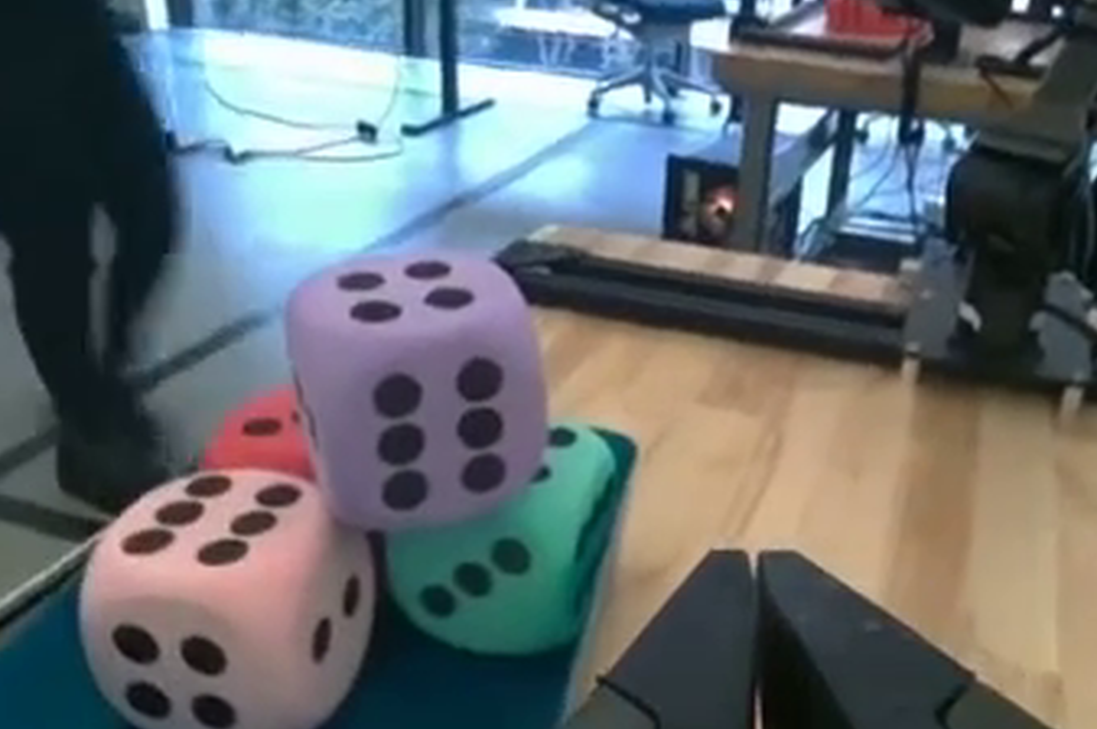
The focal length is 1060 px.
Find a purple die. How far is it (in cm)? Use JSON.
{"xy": [411, 336], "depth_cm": 34.9}
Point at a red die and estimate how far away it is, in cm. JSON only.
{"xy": [258, 444], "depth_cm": 43.1}
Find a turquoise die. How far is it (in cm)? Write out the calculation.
Pixel: (489, 574)
Edges: (423, 627), (608, 504)
Span in the image = √((608 - 423)² + (627 - 504)²) = 222 px
Actual span ≈ 9.2 cm
Depth = focal length · actual span / span in the image = 1060 · 9.2 / 222 = 43.9 cm
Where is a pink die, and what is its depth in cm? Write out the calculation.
Pixel: (229, 593)
Edges: (83, 613), (372, 613)
Span in the image = 372 - 83 = 289 px
Actual span ≈ 10.2 cm
Depth = focal length · actual span / span in the image = 1060 · 10.2 / 289 = 37.4 cm
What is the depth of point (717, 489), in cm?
58.0
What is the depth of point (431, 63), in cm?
498.4
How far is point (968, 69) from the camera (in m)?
1.821
